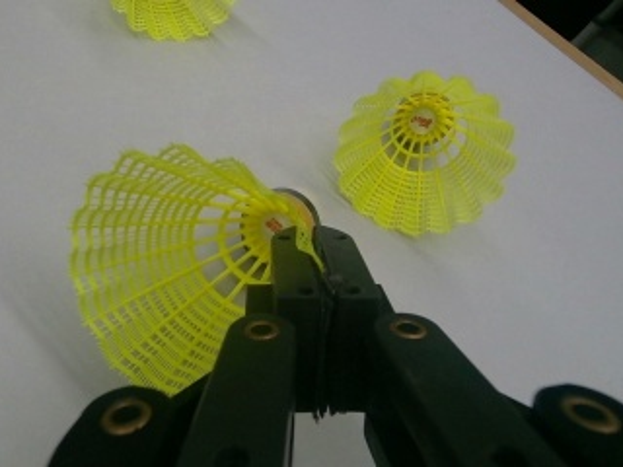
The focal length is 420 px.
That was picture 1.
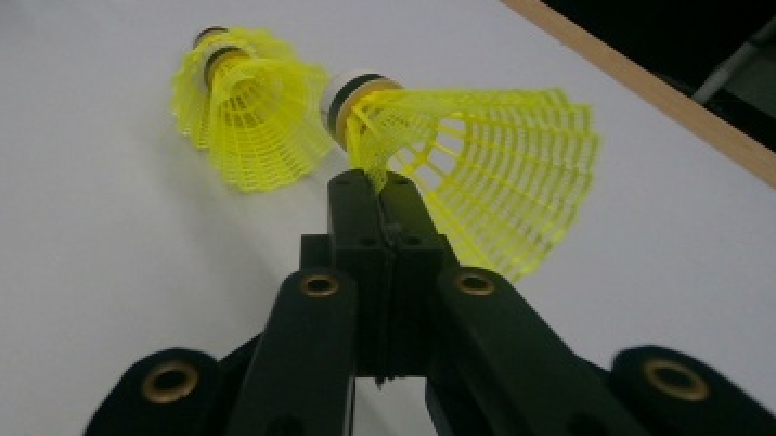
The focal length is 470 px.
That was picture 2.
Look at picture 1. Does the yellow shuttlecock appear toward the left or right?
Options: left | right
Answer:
right
